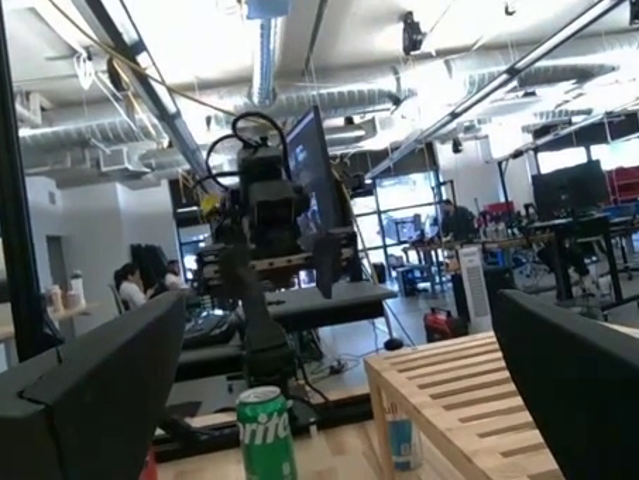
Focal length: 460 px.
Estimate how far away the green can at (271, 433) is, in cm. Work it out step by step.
Physical span ≈ 6.0 cm
Opposite edges: (240, 438), (289, 431)
Apparent span = √((289 − 240)² + (438 − 431)²) = 49 px
Depth = focal length × physical span / apparent span = 460 × 6.0 / 49 = 56.3 cm
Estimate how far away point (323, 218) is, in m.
1.26
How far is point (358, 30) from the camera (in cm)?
399.3
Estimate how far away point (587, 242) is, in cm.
447.6
